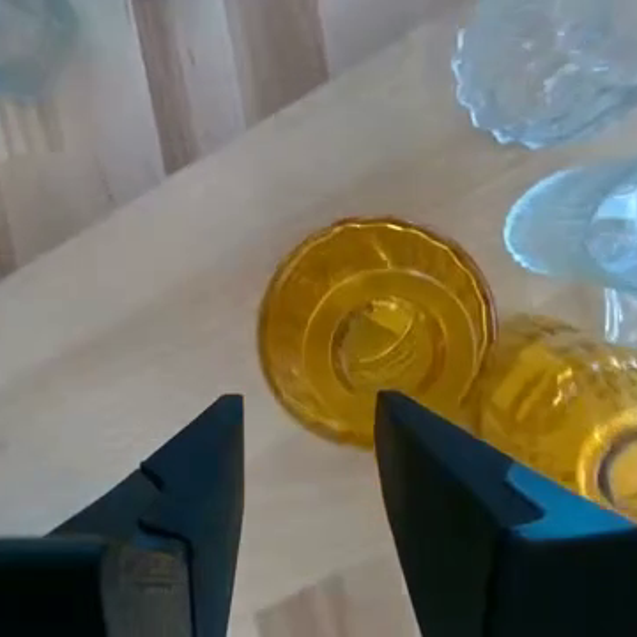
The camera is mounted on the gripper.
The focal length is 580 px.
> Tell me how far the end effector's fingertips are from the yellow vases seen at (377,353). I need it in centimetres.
roughly 5.4 cm
